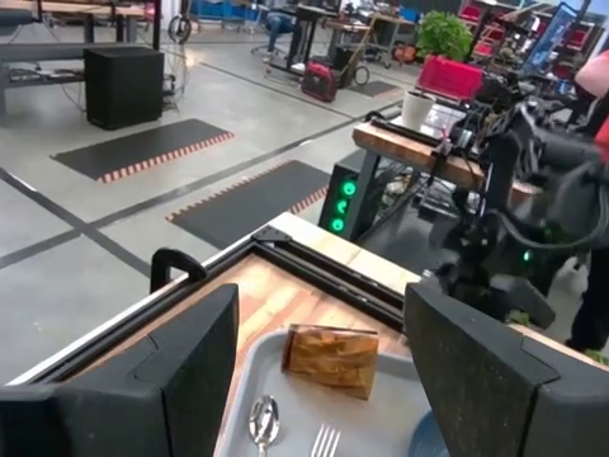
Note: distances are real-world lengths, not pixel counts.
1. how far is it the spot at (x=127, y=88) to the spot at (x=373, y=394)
346 cm
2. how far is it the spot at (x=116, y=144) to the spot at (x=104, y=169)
46 cm
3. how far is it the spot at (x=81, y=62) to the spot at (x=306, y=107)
255 cm
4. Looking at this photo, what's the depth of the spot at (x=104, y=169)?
277 cm
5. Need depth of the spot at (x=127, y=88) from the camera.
333 cm
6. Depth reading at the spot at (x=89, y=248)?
203 cm
